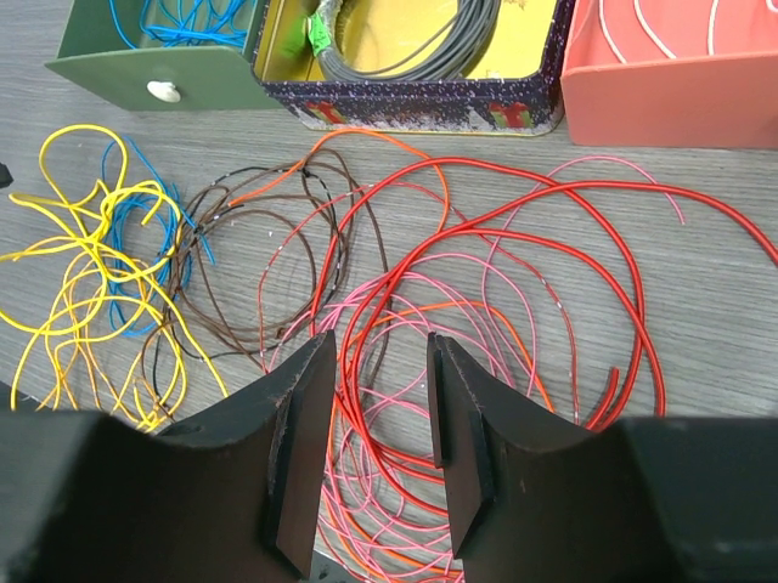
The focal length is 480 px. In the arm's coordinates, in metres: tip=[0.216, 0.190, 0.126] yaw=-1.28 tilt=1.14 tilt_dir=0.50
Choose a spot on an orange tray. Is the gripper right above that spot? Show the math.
Orange tray: pixel (695, 100)
Going straight down, the gripper lands at: (473, 368)
Offset right in the picture: about 0.105 m
Offset up in the picture: about 0.101 m
Picture right, in the arm's axes = (cos(yaw), sin(yaw)) = (cos(-1.28), sin(-1.28)) = (0.287, -0.958)
Picture up, in the arm's axes = (-sin(yaw), cos(yaw)) = (0.958, 0.287)
Move = offset right * picture right + offset up * picture up = 0.105 * (0.287, -0.958) + 0.101 * (0.958, 0.287) = (0.127, -0.072) m
Goal = tip + move = (0.216, 0.190) + (0.127, -0.072) = (0.343, 0.118) m
Length of the move = sqrt(0.127^2 + (-0.072)^2) = 0.146 m
Lined up (within 0.02 m)? 0.146 >= 0.02, so no
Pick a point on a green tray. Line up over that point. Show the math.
Green tray: pixel (212, 78)
Going straight down, the gripper lands at: (473, 368)
Offset right in the picture: about -0.152 m
Offset up in the picture: about 0.184 m
Picture right, in the arm's axes = (cos(yaw), sin(yaw)) = (cos(-1.28), sin(-1.28)) = (0.287, -0.958)
Picture up, in the arm's axes = (-sin(yaw), cos(yaw)) = (0.958, 0.287)
Move = offset right * picture right + offset up * picture up = -0.152 * (0.287, -0.958) + 0.184 * (0.958, 0.287) = (0.133, 0.198) m
Goal = tip + move = (0.216, 0.190) + (0.133, 0.198) = (0.349, 0.388) m
Length of the move = sqrt(0.133^2 + 0.198^2) = 0.239 m
Lined up before moving (within 0.02 m)? 0.239 >= 0.02, so no
